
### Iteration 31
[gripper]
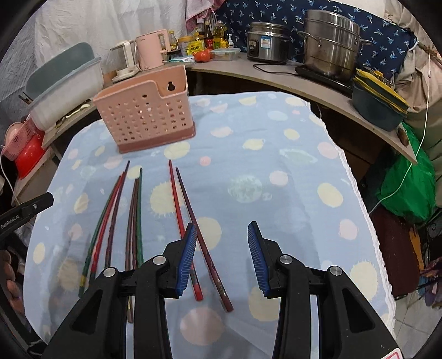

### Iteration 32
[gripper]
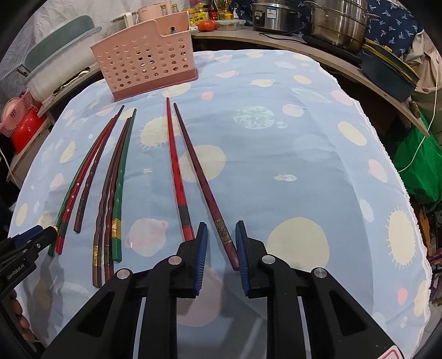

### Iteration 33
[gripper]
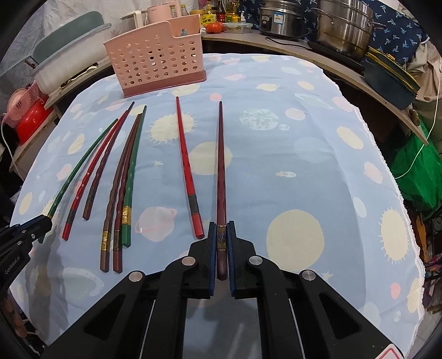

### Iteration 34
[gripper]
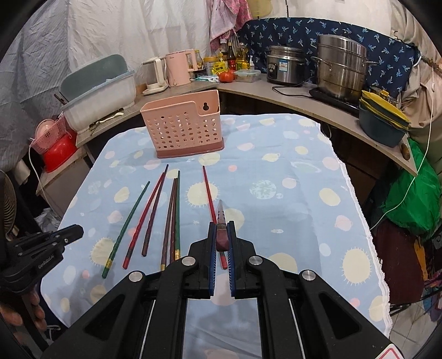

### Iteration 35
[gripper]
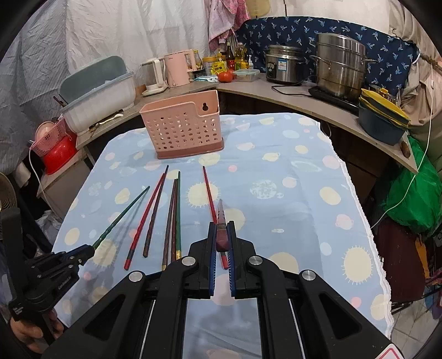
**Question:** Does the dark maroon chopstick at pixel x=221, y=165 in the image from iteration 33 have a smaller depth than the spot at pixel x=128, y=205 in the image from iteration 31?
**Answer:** Yes

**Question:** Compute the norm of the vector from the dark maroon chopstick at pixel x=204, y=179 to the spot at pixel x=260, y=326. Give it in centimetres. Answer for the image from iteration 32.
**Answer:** 13.1cm

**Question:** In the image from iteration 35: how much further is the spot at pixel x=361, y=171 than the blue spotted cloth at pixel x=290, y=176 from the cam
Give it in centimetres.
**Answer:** 27.7cm

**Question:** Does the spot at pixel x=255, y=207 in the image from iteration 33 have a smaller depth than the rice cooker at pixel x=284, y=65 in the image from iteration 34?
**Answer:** Yes

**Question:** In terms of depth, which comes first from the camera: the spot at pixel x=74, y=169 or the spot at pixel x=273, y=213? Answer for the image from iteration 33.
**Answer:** The spot at pixel x=273, y=213

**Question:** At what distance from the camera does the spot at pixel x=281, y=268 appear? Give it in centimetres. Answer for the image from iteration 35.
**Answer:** 21.9cm

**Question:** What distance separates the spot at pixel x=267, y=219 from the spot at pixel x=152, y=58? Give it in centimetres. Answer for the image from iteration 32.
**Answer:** 31.3cm

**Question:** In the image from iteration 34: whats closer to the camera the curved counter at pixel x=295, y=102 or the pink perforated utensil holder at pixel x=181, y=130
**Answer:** The pink perforated utensil holder

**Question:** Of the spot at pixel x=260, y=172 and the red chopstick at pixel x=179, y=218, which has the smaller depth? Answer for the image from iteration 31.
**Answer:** The red chopstick at pixel x=179, y=218

